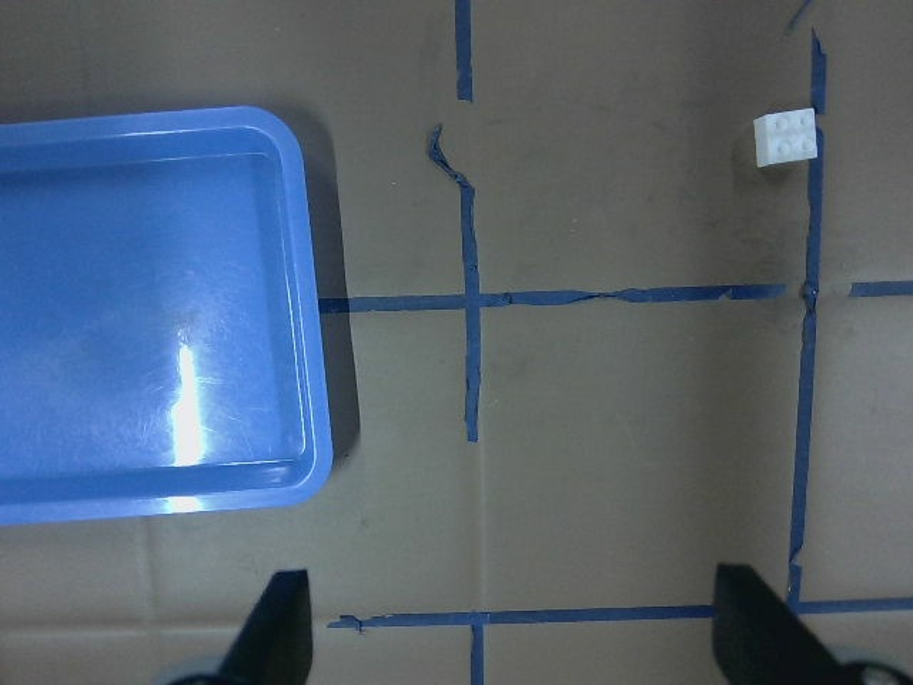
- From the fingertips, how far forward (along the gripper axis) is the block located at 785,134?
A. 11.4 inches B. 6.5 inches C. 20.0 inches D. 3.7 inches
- A
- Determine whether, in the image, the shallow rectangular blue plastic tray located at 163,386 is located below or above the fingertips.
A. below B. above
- B
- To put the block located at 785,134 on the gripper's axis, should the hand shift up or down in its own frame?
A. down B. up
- B
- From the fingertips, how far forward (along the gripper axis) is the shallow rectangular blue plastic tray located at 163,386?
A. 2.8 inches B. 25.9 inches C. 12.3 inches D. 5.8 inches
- C
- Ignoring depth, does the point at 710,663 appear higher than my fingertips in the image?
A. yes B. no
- B
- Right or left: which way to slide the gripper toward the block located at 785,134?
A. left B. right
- B
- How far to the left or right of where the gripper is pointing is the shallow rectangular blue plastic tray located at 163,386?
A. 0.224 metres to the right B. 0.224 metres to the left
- B
